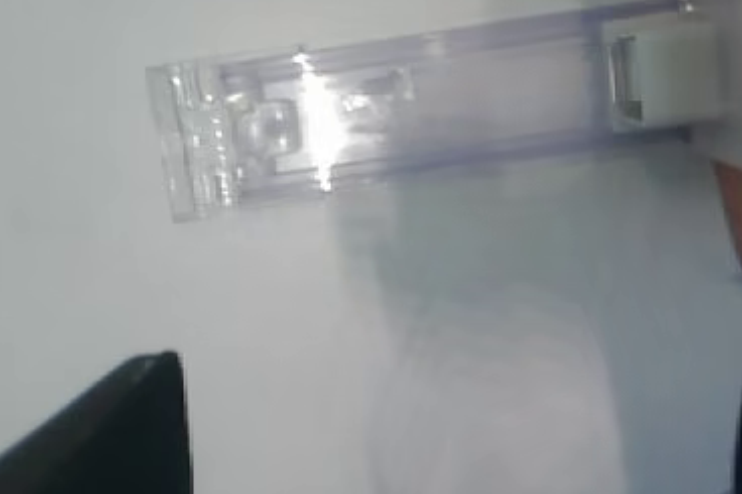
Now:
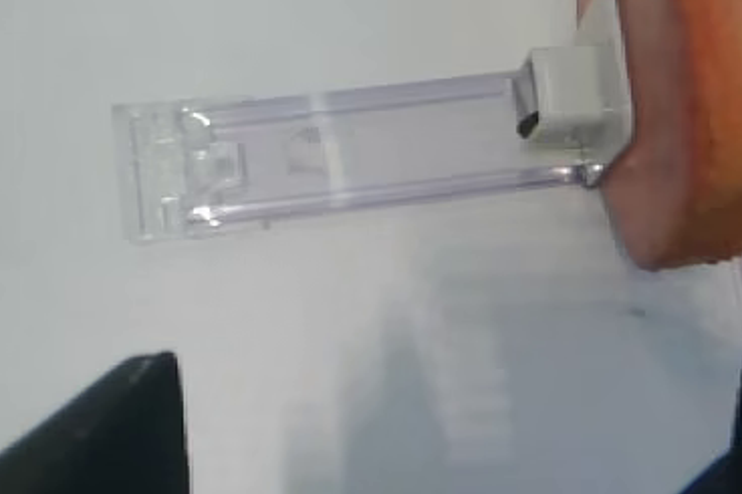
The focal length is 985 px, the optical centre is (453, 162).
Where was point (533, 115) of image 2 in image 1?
[634, 104]
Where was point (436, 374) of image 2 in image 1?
[520, 353]
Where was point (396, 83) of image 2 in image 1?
[468, 25]
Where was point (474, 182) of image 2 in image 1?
[562, 142]
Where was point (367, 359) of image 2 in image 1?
[446, 339]
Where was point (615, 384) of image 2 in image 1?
[719, 363]
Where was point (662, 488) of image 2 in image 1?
out of view
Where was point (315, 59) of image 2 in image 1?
out of view
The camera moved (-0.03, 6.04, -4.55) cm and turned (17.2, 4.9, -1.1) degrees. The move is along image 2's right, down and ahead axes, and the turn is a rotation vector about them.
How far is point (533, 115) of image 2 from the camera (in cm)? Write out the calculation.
In image 1: (634, 104)
Lens distortion: small
Without the rotation = (634, 104) rotated by (-17.2, -4.9, 1.1) degrees = (550, 406)
Shift in y = 406 - 115 = 291 px
Pixels from centre = 406 - 162 = 244 px
Depth = (focal length × move down - pixels from centre × move ahead) / shift = (985 × 6.04 - 244 × (-4.55)) / 291 = (5949.4 - (-1110.2)) / 291 = 7059.6 / 291 = 24.3 cm
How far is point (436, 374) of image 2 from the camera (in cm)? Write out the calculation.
In image 1: (520, 353)
Lens distortion: small
Without the rotation = (520, 353) rotated by (-17.2, -4.9, 1.1) degrees = (431, 690)
Shift in y = 690 - 374 = 316 px
Pixels from centre = 690 - 162 = 528 px
Depth = (focal length × move down - pixels from centre × move ahead) / shift = (985 × 6.04 - 528 × (-4.55)) / 316 = (5949.4 - (-2402.4)) / 316 = 8351.8 / 316 = 26.4 cm
